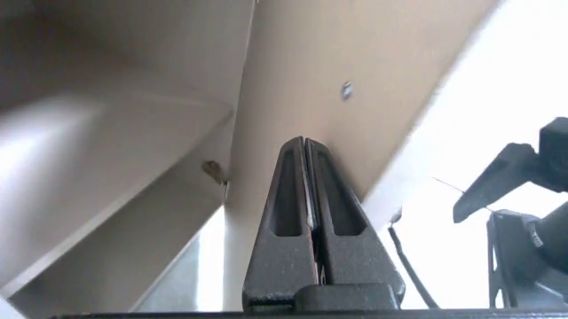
What is the true 3D distance from the surface at (145, 286) to the surface at (104, 284)?
1. 114 millimeters
2. 65 millimeters
=> 2. 65 millimeters
How much farther from the camera is the surface at (171, 40) than the surface at (71, 238)?
1. 428 millimeters
2. 213 millimeters
=> 2. 213 millimeters
What's the depth to the surface at (145, 286)?
1. 244 millimeters
2. 1041 millimeters
3. 504 millimeters
=> 3. 504 millimeters
If you measured from the camera, would the surface at (82, 215) or the surface at (104, 284) be closer?
1. the surface at (82, 215)
2. the surface at (104, 284)
=> 1. the surface at (82, 215)
depth from camera for the surface at (26, 90)
1. 406 millimeters
2. 137 millimeters
3. 236 millimeters
=> 1. 406 millimeters
Along the viewing direction, how far away is the surface at (88, 284)?
1. 476 millimeters
2. 231 millimeters
3. 980 millimeters
=> 1. 476 millimeters
how far is the surface at (171, 40) from the surface at (71, 238) in real life
1. 148 millimeters
2. 361 millimeters
3. 232 millimeters
4. 563 millimeters
=> 2. 361 millimeters
